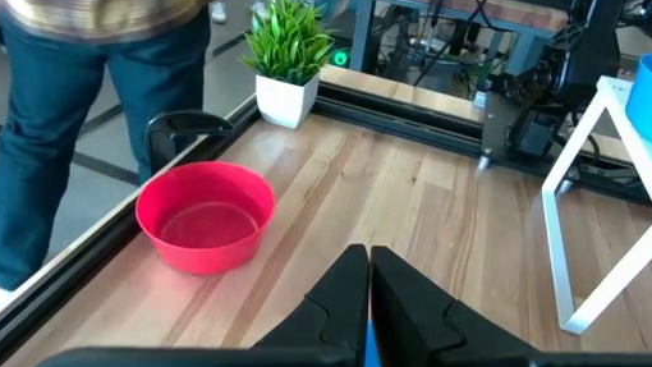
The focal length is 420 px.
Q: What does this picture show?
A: A robot gripper reaches over a wooden tabletop with a bowl, a potted plant and a white frame on it, while a person stands beside the table.
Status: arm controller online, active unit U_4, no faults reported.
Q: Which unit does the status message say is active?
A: The active unit is U_4.
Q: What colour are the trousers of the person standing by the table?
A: Dark teal blue.
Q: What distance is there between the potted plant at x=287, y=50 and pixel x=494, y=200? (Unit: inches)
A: 12.4 inches
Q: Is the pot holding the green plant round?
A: No, it has flat, square sides.
